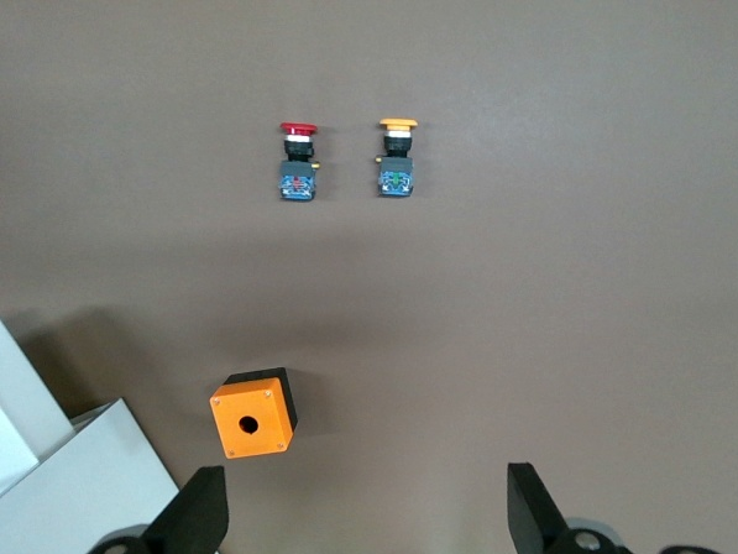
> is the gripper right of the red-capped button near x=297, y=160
yes
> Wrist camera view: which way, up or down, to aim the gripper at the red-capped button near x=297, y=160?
Move the hand up.
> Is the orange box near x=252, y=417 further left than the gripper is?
yes
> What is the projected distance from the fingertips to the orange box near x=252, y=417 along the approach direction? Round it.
35 cm along the approach axis.
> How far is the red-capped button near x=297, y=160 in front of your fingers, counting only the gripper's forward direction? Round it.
I'd say 36 cm.
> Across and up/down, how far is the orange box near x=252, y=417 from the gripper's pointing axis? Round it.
It's 15 cm left and 11 cm down in the gripper's frame.
